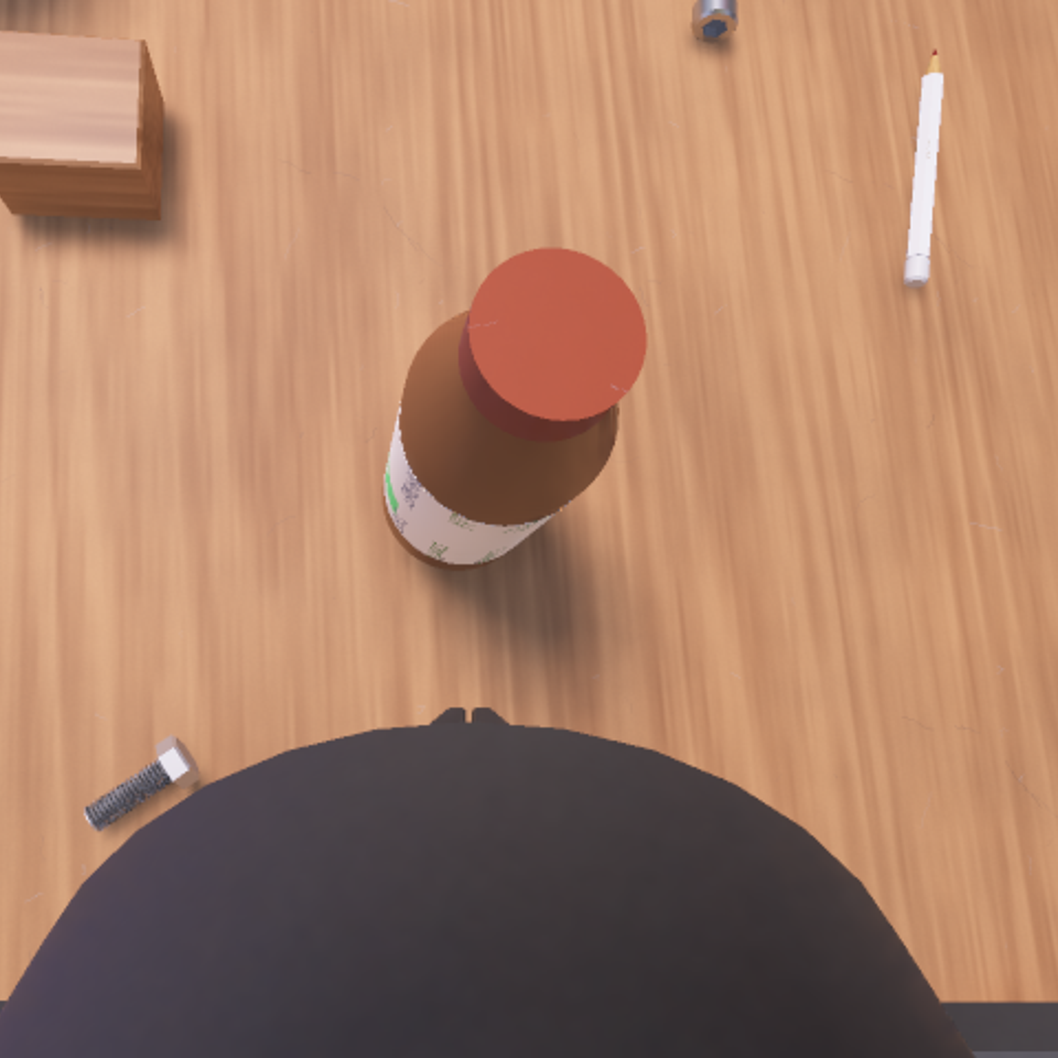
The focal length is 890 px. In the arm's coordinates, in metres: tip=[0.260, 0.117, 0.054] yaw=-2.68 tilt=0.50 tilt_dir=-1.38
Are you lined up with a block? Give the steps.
Block: pixel (71, 126)
Where the gripper would land: (405, 702)
Offset right in the picture ≈ -0.095 m
Offset up in the picture ≈ 0.158 m
Picture right, in the arm's axes = (cos(yaw), sin(yaw)) = (cos(-2.68), sin(-2.68)) = (-0.895, -0.445)
Picture up, in the arm's axes = (-sin(yaw), cos(yaw)) = (0.445, -0.895)
Move = offset right · picture right + offset up · picture up = -0.095 · (-0.895, -0.445) + 0.158 · (0.445, -0.895) = (0.155, -0.099) m
Goal = tip + move = (0.260, 0.117) + (0.155, -0.099) = (0.415, 0.018) m
Length of the move = √(0.155² + (-0.099)²) = 0.184 m
Lined up (within 0.02 m)? 0.184 ≥ 0.02, so no
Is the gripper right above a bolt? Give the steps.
Bolt: pixel (144, 783)
Where the gripper would land: (405, 702)
Offset right in the picture ≈ -0.071 m
Offset up in the picture ≈ -0.021 m
Picture right, in the arm's axes = (cos(yaw), sin(yaw)) = (cos(-2.68), sin(-2.68)) = (-0.895, -0.445)
Picture up, in the arm's axes = (-sin(yaw), cos(yaw)) = (0.445, -0.895)
Move = offset right · picture right + offset up · picture up = -0.071 · (-0.895, -0.445) + (-0.021) · (0.445, -0.895) = (0.054, 0.050) m
Goal = tip + move = (0.260, 0.117) + (0.054, 0.050) = (0.314, 0.167) m
Length of the move = √(0.054² + 0.050²) = 0.074 m
Lined up (within 0.02 m)? 0.074 ≥ 0.02, so no
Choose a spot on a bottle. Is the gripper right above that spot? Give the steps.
Bottle: pixel (512, 408)
Where the gripper would land: (405, 702)
Offset right in the picture ≈ 0.008 m
Offset up in the picture ≈ 0.048 m
Picture right, in the arm's axes = (cos(yaw), sin(yaw)) = (cos(-2.68), sin(-2.68)) = (-0.895, -0.445)
Picture up, in the arm's axes = (-sin(yaw), cos(yaw)) = (0.445, -0.895)
Move = offset right · picture right + offset up · picture up = 0.008 · (-0.895, -0.445) + 0.048 · (0.445, -0.895) = (0.014, -0.047) m
Goal = tip + move = (0.260, 0.117) + (0.014, -0.047) = (0.274, 0.070) m
Length of the move = √(0.014² + (-0.047)²) = 0.049 m
Lined up (within 0.02 m)? 0.049 ≥ 0.02, so no
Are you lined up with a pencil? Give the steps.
Pencil: pixel (924, 177)
Where the gripper would land: (405, 702)
Offset right in the picture ≈ 0.179 m
Offset up in the picture ≈ 0.177 m
Picture right, in the arm's axes = (cos(yaw), sin(yaw)) = (cos(-2.68), sin(-2.68)) = (-0.895, -0.445)
Picture up, in the arm's axes = (-sin(yaw), cos(yaw)) = (0.445, -0.895)
Move = offset right · picture right + offset up · picture up = 0.179 · (-0.895, -0.445) + 0.177 · (0.445, -0.895) = (-0.081, -0.238) m
Goal = tip + move = (0.260, 0.117) + (-0.081, -0.238) = (0.179, -0.121) m
Length of the move = √((-0.081)² + (-0.238)²) = 0.251 m
Lined up (within 0.02 m)? 0.251 ≥ 0.02, so no
